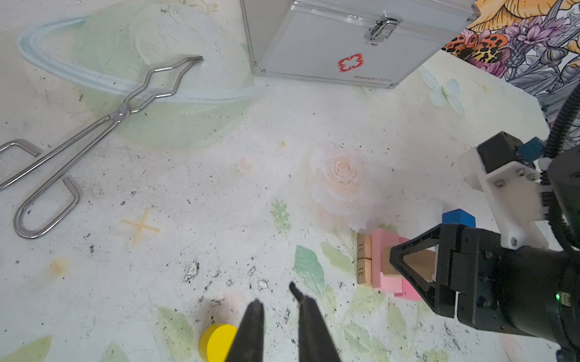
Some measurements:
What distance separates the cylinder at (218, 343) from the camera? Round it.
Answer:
26 centimeters
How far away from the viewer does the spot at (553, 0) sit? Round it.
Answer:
54 centimeters
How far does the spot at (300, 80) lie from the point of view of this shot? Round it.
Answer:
42 centimeters
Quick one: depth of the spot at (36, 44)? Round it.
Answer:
29 centimeters
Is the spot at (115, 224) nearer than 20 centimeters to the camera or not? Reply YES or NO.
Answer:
NO
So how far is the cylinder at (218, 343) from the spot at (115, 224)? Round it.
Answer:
13 centimeters
